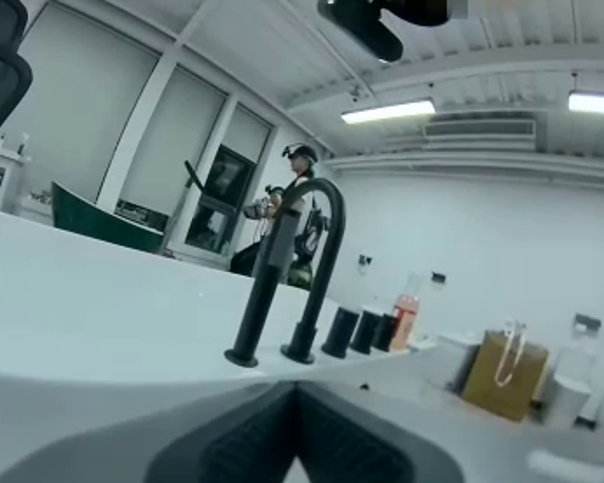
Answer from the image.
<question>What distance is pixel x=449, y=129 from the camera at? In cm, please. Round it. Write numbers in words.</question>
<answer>two hundred sixty-four centimetres</answer>
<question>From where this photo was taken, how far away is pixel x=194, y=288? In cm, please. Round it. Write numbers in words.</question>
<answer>seventy-seven centimetres</answer>
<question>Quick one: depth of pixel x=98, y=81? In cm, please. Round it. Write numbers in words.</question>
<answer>two hundred eleven centimetres</answer>
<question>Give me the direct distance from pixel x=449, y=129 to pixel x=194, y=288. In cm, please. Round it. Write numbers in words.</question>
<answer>three hundred seven centimetres</answer>
